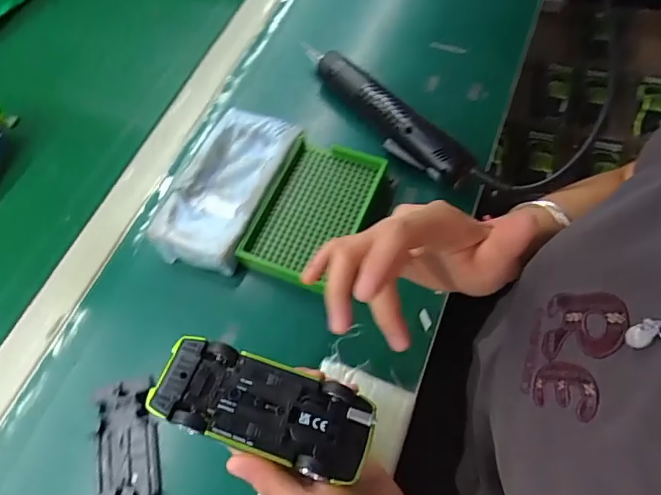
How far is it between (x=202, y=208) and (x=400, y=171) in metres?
0.19

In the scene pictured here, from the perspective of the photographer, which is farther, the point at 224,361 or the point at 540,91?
the point at 540,91

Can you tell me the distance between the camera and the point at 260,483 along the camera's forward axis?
269 mm

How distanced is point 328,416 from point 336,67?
1.154 ft

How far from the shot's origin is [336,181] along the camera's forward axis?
1.490 feet

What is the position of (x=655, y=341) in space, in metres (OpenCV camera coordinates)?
(0.152, 0.044, 0.225)

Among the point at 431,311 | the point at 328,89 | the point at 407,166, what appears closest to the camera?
the point at 431,311

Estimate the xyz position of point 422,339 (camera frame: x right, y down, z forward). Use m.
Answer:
(0.075, 0.076, 0.396)

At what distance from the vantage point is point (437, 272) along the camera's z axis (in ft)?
1.03

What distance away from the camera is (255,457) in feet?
0.89

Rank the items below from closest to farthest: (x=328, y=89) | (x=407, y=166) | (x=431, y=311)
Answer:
(x=431, y=311)
(x=407, y=166)
(x=328, y=89)

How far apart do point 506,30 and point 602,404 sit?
1.933 feet

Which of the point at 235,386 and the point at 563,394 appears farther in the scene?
the point at 235,386

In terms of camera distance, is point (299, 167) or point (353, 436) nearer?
point (353, 436)

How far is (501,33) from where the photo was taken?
26.53 inches

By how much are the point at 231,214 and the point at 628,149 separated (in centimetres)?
58.8

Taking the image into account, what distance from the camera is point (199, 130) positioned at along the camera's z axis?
1.655 feet

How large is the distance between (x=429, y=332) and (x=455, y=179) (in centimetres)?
14.1

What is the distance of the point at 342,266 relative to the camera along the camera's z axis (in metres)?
0.28

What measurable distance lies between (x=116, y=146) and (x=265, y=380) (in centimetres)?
35.6

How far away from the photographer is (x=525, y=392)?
0.877 ft

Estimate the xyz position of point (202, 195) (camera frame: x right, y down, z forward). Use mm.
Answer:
(-118, -48, 445)

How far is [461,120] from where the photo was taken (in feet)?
1.72
